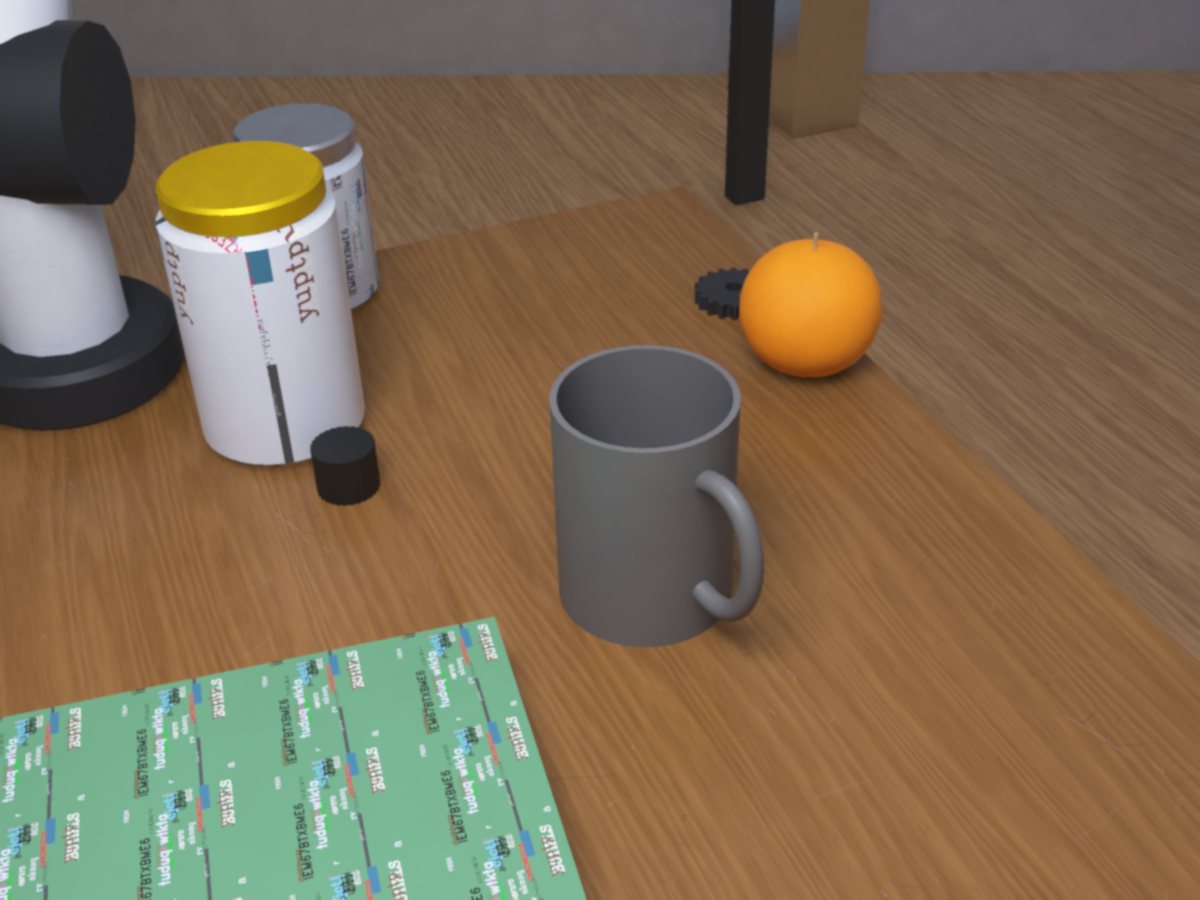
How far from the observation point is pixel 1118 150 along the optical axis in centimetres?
310.7

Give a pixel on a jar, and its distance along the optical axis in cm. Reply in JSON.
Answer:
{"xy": [260, 298], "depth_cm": 69.7}

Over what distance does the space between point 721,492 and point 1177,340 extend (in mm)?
2134

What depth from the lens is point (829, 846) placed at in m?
0.557

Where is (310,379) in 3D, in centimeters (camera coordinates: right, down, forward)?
(-14.8, -3.6, 73.4)

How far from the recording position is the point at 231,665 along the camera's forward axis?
2.111 ft

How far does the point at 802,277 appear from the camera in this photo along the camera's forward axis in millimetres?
777

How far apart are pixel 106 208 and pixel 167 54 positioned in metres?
0.719

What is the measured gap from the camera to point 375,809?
1.752 feet

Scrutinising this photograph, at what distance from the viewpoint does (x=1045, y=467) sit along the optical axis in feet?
7.224

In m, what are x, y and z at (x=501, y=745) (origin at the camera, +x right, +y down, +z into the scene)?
(-0.038, 0.115, 0.558)

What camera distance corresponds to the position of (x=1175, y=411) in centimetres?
231.4

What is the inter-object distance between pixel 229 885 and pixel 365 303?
1.519 feet

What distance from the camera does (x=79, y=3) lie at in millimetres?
3457

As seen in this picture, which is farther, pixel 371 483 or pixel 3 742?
pixel 371 483

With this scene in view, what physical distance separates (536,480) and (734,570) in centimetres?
12.2

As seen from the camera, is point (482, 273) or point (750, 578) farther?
point (482, 273)

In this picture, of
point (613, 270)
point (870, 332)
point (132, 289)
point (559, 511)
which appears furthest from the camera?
point (613, 270)
